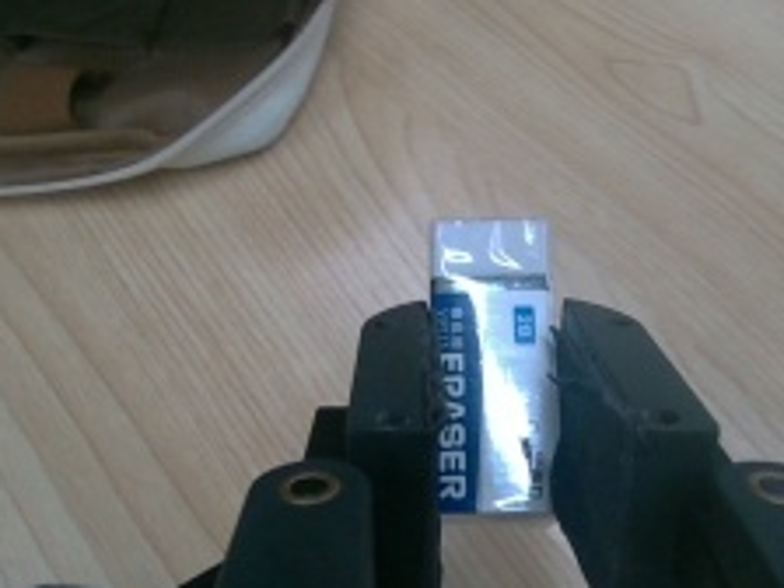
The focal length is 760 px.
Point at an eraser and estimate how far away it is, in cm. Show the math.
Location: (491, 365)
Edges: (493, 222), (493, 512)
Apparent size = 512 - 222 = 290 px
Actual size ≈ 3.5 cm
Distance = focal length × actual size / apparent size = 760 × 3.5 / 290 = 9.2 cm
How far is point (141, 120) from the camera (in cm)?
20.3
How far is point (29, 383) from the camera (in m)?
0.181
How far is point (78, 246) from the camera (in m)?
0.198
